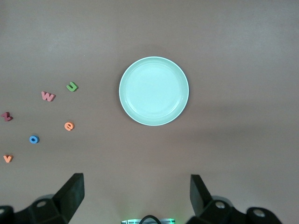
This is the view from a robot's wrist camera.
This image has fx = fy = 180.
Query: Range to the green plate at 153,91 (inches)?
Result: 21.0 in
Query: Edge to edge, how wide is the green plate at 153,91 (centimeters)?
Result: 20.0 cm
